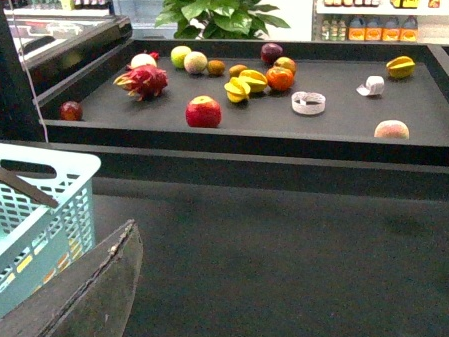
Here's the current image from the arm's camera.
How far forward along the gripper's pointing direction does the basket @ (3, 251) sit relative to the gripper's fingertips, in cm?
Roughly 22.7 centimetres.
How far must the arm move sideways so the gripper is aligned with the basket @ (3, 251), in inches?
Left by 11.2 inches.
